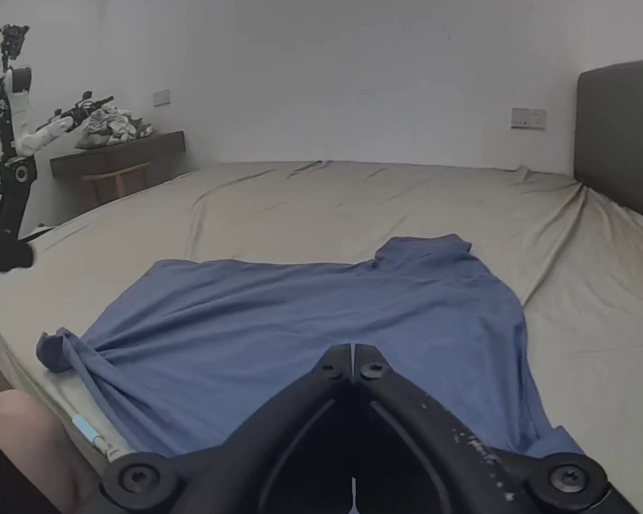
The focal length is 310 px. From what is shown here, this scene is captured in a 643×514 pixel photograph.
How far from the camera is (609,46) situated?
0.766m

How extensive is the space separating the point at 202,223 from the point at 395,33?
1.186 m

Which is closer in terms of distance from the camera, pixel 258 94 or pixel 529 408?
pixel 529 408

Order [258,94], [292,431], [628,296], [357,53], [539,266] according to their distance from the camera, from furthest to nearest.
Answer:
[258,94] → [357,53] → [539,266] → [628,296] → [292,431]

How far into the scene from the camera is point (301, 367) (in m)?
0.372

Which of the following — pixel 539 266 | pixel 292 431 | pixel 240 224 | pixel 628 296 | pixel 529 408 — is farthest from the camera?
pixel 240 224

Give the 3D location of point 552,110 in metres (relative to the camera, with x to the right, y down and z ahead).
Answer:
(1.058, -0.649, 1.046)

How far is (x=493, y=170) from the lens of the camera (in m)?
1.231

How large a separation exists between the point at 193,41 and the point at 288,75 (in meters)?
0.739

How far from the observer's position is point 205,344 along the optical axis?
41.6cm

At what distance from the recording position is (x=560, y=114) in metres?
1.036

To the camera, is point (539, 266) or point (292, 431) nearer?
point (292, 431)

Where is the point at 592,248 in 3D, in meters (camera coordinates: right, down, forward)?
(0.600, 0.003, 0.517)

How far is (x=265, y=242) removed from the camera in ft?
2.341

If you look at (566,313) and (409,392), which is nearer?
(409,392)

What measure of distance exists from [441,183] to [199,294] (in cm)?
90.9

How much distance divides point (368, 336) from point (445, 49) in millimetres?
1342

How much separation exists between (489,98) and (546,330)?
1226mm

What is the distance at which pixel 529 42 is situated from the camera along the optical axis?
0.941 meters

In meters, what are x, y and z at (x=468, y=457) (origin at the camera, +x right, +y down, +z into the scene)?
(0.029, 0.044, 0.053)

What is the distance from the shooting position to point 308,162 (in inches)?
60.07

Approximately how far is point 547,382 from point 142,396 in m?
0.481

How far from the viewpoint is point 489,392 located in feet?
0.973
